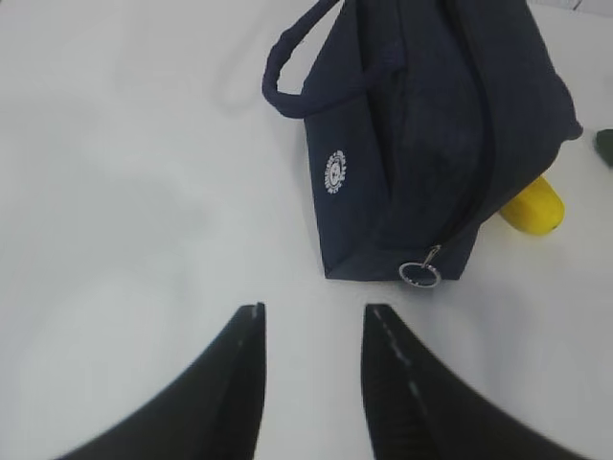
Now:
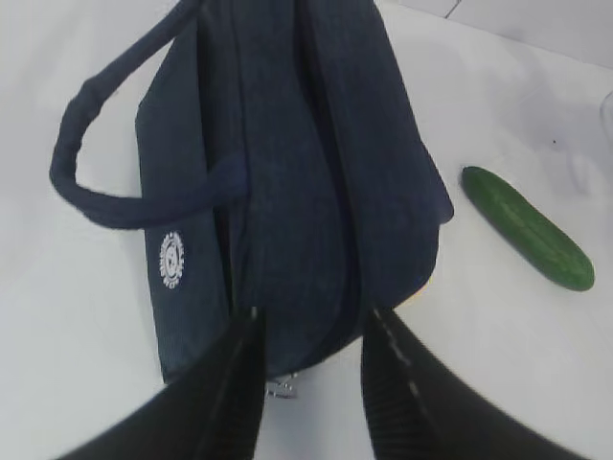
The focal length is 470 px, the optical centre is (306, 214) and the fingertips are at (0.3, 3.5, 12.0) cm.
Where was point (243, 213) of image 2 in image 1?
[402, 80]
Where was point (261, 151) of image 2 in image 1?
[414, 43]
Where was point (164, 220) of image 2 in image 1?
[341, 102]
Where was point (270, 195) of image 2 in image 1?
[422, 70]
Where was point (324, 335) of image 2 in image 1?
[465, 186]
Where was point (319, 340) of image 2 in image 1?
[460, 194]
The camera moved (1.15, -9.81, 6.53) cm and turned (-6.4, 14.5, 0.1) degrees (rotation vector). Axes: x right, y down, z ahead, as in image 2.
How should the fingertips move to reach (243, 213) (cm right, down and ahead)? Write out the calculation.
Same point in image 1: (402, 80)
Lens distortion: small
Corrected for the turn = (402, 80) rotated by (6.4, -14.5, -0.1) degrees = (283, 24)
Disparity in y = 24 - 213 = -189 px
Pixels from centre = 24 - 214 = -190 px
Depth = (focal length * move down - pixels from centre * move ahead) / disparity = (470 * (-9.81) - (-190) * 6.53) / (-189) = (-4610.7 - (-1240.7)) / (-189) = -3370 / (-189) = 17.8 cm
Right of the camera = (x - centre x) * depth / focal length = (243 - 306) * 17.8 / 470 = -2.4 cm
Down from the camera = (y - centre y) * depth / focal length = (213 - 214) * 17.8 / 470 = 0.0 cm
Offset = (right, down, depth) - fingertips = (-2.4, 0.0, 17.8) - (0.3, 3.5, 12.0) = (-2.7, -3.5, 5.8) cm
Between the fingers? no
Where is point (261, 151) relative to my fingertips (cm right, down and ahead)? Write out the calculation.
Same point in image 1: (414, 43)
Lens distortion: small
Corrected for the turn = (414, 43) rotated by (6.4, -14.5, -0.1) degrees = (295, -14)
Disparity in y = -14 - 151 = -165 px
Pixels from centre = -14 - 214 = -228 px
Depth = (focal length * move down - pixels from centre * move ahead) / disparity = (470 * (-9.81) - (-228) * 6.53) / (-165) = (-4610.7 - (-1488.84)) / (-165) = -3121.86 / (-165) = 18.9 cm
Right of the camera = (x - centre x) * depth / focal length = (261 - 306) * 18.9 / 470 = -1.8 cm
Down from the camera = (y - centre y) * depth / focal length = (151 - 214) * 18.9 / 470 = -2.5 cm
Offset = (right, down, depth) - fingertips = (-1.8, -2.5, 18.9) - (0.3, 3.5, 12.0) = (-2.1, -6.0, 6.9) cm
Between the fingers? no
